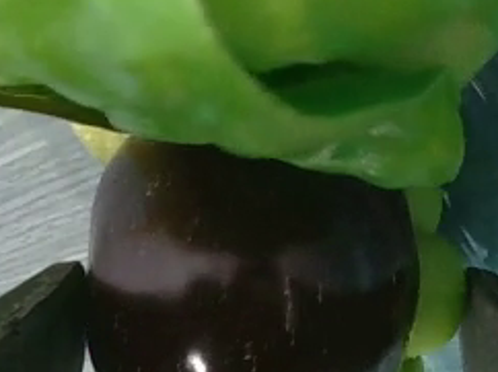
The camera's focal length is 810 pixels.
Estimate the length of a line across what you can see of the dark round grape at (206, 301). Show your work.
True span ≈ 5.0 cm
Opposite edges: (88, 277), (402, 342)
Span in pixels = √((402 − 88)² + (342 − 277)²) = 321 px
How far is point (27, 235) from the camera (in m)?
0.230
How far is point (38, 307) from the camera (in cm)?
12.0
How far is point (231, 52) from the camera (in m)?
0.069
